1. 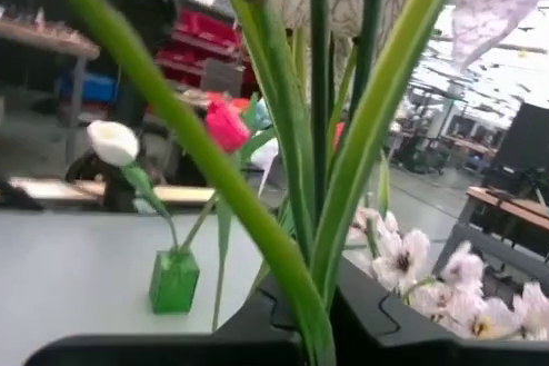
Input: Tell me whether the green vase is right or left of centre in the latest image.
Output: left
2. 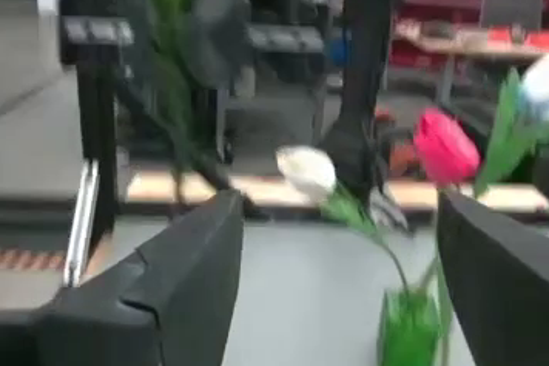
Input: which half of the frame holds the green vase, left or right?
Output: right
